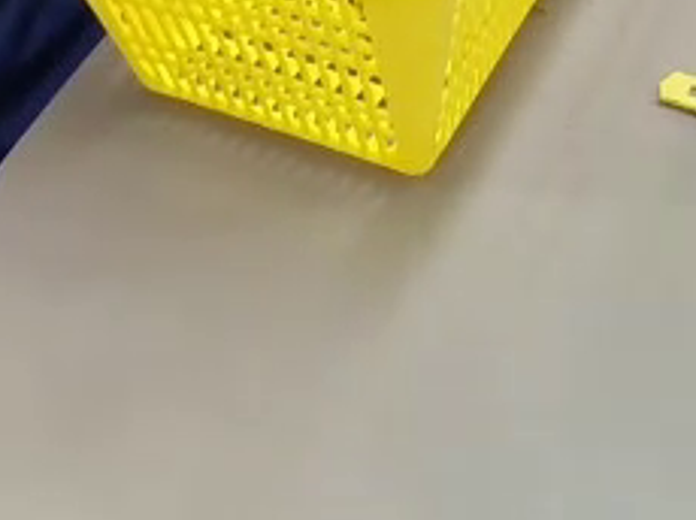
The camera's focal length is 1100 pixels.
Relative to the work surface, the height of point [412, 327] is 0.0 centimetres.
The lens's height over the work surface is 47.8 centimetres.
